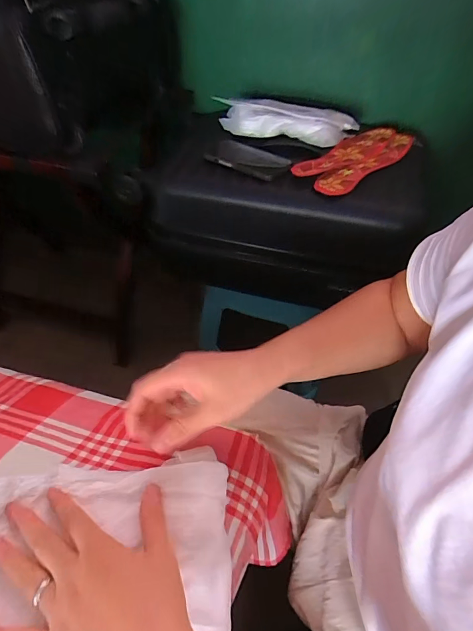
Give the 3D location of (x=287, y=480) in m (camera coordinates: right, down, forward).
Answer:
(0.064, 0.206, 0.468)

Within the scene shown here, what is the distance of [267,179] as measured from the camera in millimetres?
613

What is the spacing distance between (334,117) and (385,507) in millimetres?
613

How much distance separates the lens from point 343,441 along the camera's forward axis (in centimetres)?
48.7

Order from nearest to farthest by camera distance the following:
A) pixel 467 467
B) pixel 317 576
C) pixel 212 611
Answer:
1. pixel 467 467
2. pixel 212 611
3. pixel 317 576

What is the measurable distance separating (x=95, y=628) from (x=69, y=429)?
8.43 inches

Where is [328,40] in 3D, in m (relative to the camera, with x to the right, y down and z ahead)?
(0.195, -0.585, 0.795)

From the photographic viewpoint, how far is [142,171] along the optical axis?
673 millimetres

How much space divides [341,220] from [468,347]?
38.3 centimetres

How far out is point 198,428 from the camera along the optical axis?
325mm

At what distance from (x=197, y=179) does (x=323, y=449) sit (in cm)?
47.3

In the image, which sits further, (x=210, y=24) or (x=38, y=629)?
(x=210, y=24)

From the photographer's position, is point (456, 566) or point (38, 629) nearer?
point (456, 566)

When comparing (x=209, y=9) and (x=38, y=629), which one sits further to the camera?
(x=209, y=9)

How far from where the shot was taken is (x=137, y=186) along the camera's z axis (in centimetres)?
67.4

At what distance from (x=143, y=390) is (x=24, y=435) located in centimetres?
17.5

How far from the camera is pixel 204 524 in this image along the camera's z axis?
1.033 feet

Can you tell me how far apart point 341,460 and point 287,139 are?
1.779 ft

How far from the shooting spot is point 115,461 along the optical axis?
0.387 meters

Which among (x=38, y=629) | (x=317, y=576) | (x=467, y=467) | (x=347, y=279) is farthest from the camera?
(x=347, y=279)

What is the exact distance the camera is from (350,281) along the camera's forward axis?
0.623m

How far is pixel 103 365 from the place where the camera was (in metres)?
1.062

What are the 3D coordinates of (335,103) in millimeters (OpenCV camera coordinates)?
(208, -446, 788)
